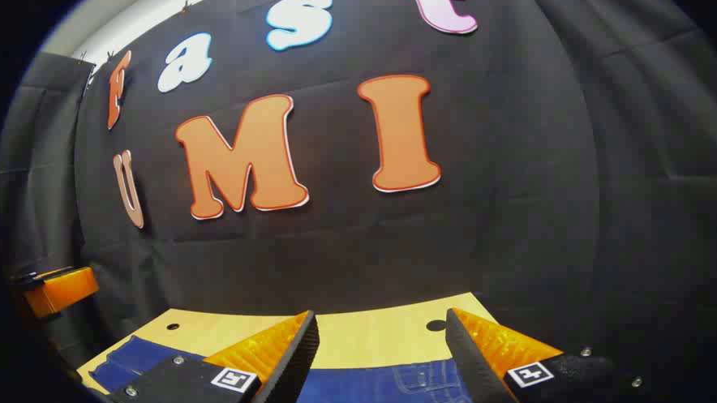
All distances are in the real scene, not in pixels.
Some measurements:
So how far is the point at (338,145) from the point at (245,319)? 624mm
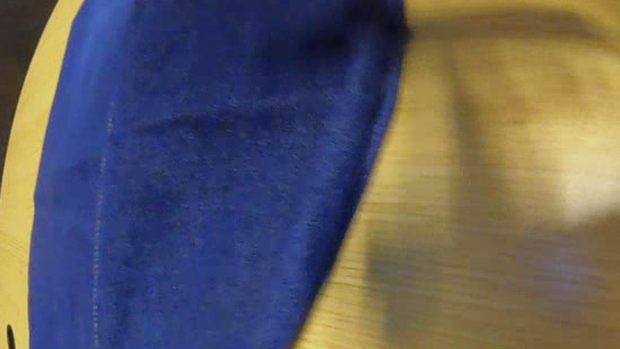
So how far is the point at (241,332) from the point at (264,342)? 11mm
